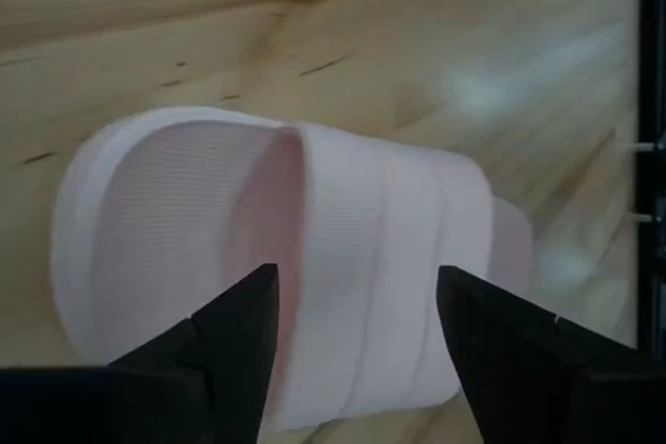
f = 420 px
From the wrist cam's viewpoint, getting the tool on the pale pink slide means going up.
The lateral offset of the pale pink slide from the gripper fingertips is 4.7 centimeters left.
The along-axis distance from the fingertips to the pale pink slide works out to 3.6 centimeters.
